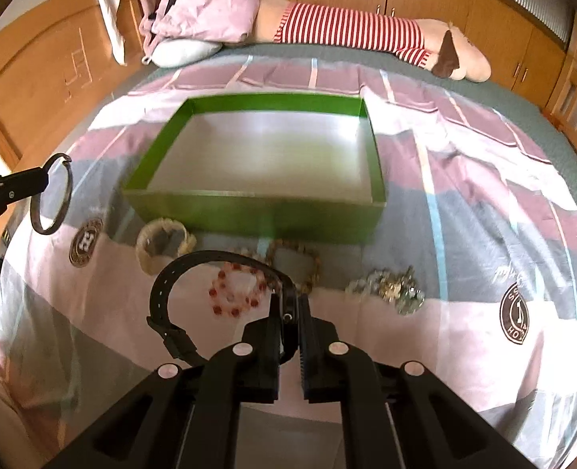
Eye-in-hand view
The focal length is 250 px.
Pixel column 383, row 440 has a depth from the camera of 3.6 centimetres.
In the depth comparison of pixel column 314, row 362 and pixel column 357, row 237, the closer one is pixel column 314, row 362.
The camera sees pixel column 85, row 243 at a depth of 27.4 centimetres.
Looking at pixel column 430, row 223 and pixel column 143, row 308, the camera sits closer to pixel column 143, row 308.
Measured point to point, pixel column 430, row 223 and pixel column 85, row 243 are 48.5 centimetres apart.
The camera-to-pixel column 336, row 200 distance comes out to 20.3 centimetres.
